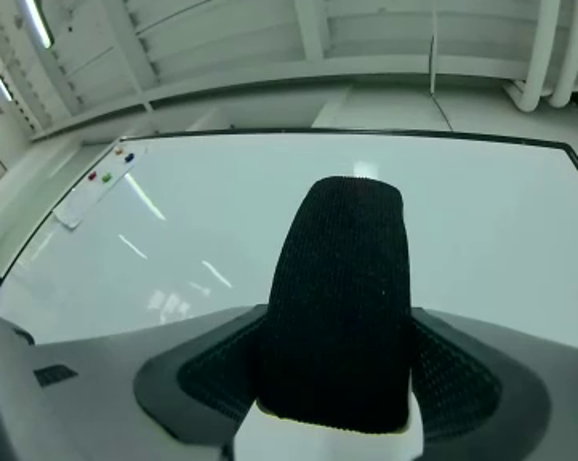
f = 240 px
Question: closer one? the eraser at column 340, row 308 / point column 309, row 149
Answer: the eraser at column 340, row 308

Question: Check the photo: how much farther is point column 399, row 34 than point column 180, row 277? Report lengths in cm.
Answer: 67.8 centimetres

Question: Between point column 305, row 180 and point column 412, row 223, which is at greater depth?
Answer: point column 305, row 180

